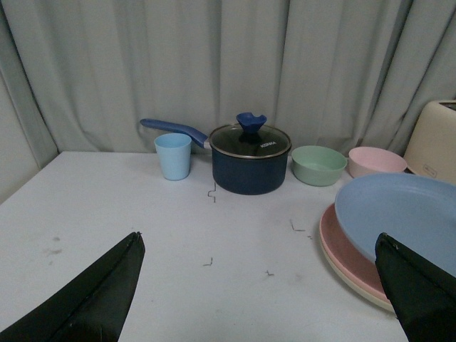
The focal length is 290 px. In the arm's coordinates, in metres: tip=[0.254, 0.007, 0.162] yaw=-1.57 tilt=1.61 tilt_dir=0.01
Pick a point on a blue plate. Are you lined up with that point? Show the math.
Blue plate: at (406, 214)
Where the gripper would land, going straight down: below the image
Offset right in the image ≈ 0.274 m
Offset up in the image ≈ 0.278 m
Image right, in the arm's axes = (cos(yaw), sin(yaw)) = (cos(-1.57), sin(-1.57)) = (0.001, -1.000)
Image up, in the arm's axes = (-sin(yaw), cos(yaw)) = (1.000, 0.001)
Move = offset right × image right + offset up × image up = 0.274 × (0.001, -1.000) + 0.278 × (1.000, 0.001) = (0.278, -0.274) m
Target = tip + move = (0.254, 0.007) + (0.278, -0.274) = (0.532, -0.267) m
Distance to move = √(0.278² + (-0.274)²) = 0.390 m
Lined up (within 0.02 m)? 0.390 ≥ 0.02, so no
